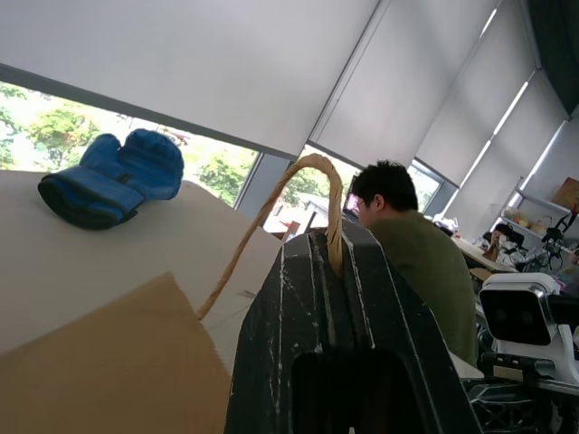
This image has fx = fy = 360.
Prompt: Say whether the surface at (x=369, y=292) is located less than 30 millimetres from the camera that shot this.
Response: no

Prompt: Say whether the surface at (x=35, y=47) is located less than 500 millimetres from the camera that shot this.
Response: no

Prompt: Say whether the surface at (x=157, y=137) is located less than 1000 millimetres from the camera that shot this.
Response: yes

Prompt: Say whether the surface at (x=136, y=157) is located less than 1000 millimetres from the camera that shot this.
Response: yes

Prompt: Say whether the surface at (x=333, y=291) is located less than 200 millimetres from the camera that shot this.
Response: yes

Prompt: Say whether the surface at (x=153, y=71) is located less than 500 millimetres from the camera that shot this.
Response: no

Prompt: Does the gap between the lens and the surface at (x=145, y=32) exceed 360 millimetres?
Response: yes

